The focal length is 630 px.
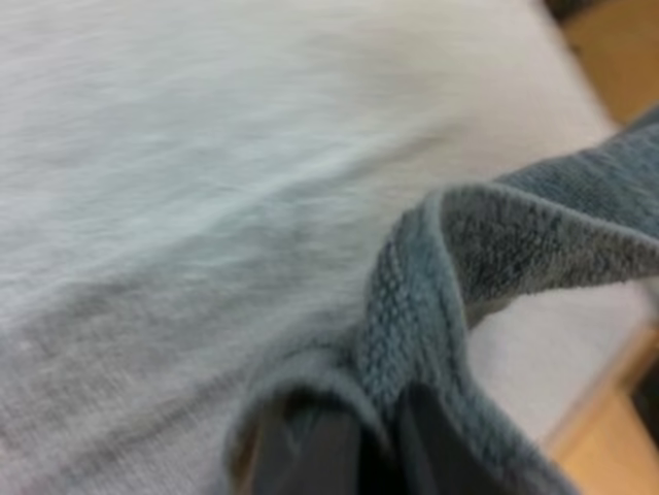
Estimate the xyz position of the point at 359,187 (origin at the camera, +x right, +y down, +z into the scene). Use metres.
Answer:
(0.013, -0.042, 0.379)

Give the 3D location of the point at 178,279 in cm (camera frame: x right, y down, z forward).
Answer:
(-7.6, 1.1, 29.7)

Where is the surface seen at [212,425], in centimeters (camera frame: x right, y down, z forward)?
(-5.7, 7.6, 28.5)

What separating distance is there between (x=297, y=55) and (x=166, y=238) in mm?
153

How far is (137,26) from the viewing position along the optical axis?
0.33m

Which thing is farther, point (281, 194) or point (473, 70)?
point (473, 70)

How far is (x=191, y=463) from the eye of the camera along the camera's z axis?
274mm

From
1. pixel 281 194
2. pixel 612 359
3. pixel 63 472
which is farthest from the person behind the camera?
pixel 612 359

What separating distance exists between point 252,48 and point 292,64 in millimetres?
26

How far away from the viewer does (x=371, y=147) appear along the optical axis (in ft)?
1.29

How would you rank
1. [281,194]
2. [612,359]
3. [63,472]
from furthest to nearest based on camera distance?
[612,359]
[281,194]
[63,472]

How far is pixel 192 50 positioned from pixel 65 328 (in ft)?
0.55

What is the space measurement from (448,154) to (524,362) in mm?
148

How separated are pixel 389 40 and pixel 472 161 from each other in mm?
101

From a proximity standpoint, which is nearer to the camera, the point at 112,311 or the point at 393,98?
the point at 112,311

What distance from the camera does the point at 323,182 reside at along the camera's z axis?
0.36 meters

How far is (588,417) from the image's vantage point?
1.432ft

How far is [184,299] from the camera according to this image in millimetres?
296

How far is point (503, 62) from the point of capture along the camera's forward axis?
499 mm

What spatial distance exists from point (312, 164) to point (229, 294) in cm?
9.9

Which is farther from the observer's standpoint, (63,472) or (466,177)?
(466,177)

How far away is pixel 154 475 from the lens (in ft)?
0.87

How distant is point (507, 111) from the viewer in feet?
1.58
